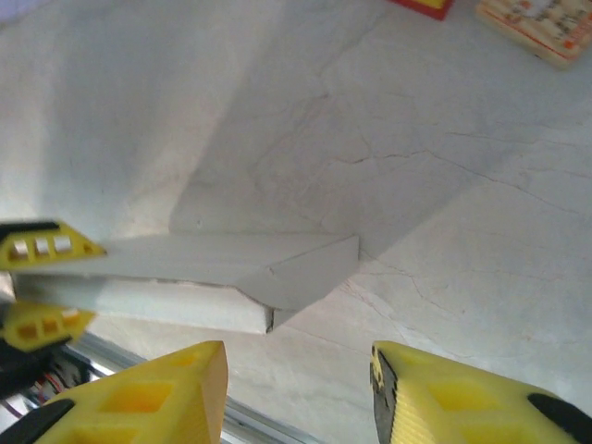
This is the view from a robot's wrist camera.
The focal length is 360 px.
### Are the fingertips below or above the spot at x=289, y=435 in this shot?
above

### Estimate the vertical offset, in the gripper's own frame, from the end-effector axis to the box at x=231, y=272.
down 0.8 in

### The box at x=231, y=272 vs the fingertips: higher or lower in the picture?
higher

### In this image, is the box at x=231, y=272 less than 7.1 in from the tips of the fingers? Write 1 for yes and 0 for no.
1

